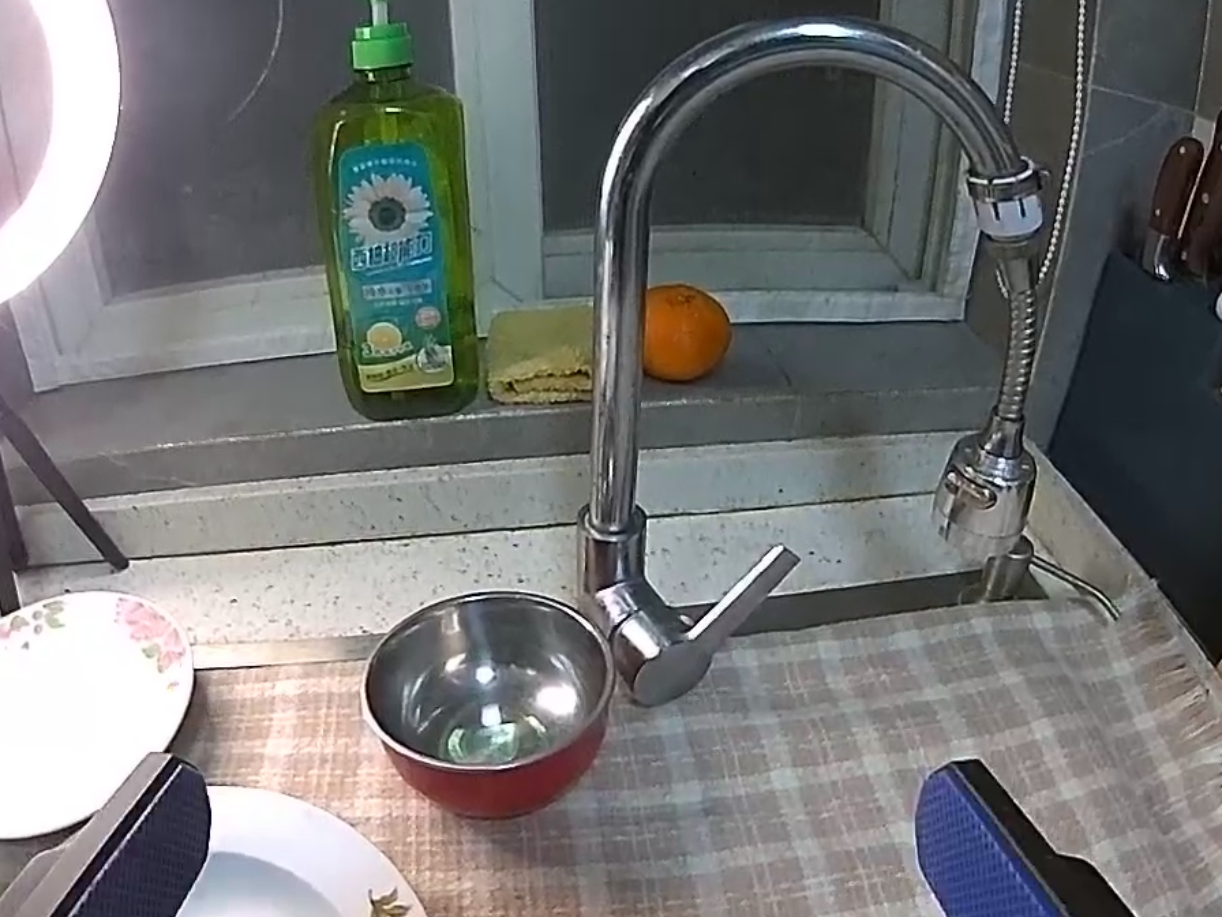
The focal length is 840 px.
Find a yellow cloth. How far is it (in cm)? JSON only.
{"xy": [536, 350], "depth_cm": 55.4}
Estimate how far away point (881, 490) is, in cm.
60.3
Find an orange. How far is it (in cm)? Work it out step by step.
Position in the image: (688, 330)
Edges: (687, 284), (687, 381)
Apparent size = 381 - 284 = 97 px
Actual size ≈ 6.6 cm
Distance = focal length · actual size / apparent size = 840 · 6.6 / 97 = 57.2 cm
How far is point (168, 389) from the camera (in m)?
0.595
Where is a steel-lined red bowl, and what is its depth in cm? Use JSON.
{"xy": [490, 693], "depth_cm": 40.1}
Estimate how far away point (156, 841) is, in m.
0.089
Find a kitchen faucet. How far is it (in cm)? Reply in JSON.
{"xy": [982, 497], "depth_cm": 37.3}
